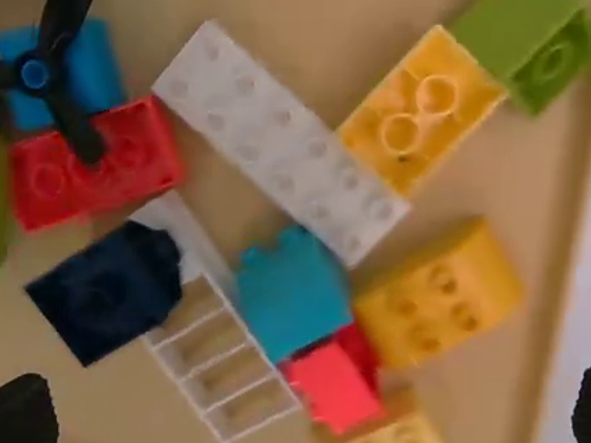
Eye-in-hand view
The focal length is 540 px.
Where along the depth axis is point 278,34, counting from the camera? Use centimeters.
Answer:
19.5
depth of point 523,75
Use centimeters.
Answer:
17.2
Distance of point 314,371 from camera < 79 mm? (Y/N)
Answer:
N.
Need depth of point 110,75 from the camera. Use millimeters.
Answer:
196
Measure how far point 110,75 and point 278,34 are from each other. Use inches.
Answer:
2.5
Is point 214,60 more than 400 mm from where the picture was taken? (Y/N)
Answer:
N.
